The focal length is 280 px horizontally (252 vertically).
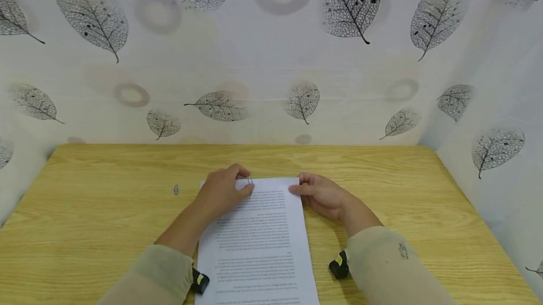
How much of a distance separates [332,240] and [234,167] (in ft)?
0.83

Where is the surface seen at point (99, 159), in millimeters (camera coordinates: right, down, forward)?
(-422, 20, 649)

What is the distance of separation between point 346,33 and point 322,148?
0.34 m

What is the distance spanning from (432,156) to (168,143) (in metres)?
0.69

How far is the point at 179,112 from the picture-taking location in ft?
2.00

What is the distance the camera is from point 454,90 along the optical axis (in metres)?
0.68

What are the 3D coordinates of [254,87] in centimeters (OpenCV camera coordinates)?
(-3.5, -15.2, 56.9)

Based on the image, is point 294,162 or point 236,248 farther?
point 294,162

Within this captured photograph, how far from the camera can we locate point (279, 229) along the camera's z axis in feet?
1.85

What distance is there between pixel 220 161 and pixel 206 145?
6.9 cm

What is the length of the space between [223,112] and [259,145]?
0.503 feet

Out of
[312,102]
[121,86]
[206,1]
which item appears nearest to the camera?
[206,1]

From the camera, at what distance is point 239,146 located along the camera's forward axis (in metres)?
0.72

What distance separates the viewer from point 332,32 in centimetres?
48.9

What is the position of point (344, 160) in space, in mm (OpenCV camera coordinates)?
(182, 23, 715)

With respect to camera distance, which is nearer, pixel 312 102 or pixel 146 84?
pixel 146 84

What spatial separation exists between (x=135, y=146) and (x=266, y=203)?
38.4cm

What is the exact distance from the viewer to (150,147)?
0.69 m

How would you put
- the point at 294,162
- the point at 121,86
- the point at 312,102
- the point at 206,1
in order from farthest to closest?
the point at 294,162, the point at 312,102, the point at 121,86, the point at 206,1

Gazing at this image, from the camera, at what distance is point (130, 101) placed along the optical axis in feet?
1.86

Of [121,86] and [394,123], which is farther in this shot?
[394,123]

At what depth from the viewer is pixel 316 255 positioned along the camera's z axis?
1.780 feet

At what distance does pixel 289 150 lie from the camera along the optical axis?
2.386ft
